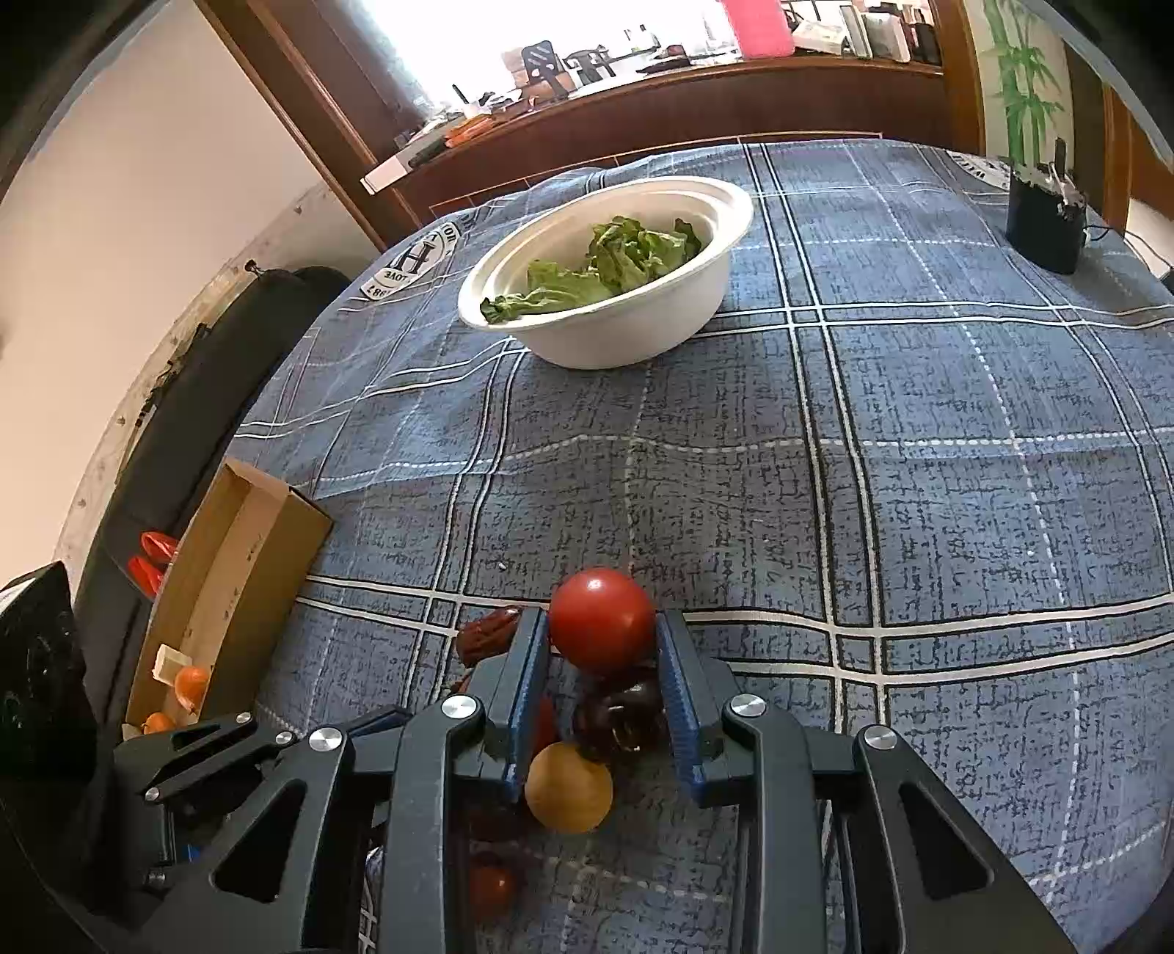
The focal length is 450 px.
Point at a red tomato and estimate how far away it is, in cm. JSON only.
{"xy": [601, 617], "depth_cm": 11.4}
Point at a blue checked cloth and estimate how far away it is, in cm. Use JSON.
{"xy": [899, 485], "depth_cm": 12.9}
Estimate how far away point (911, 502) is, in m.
0.125
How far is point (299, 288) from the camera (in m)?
0.951
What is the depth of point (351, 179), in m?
0.928
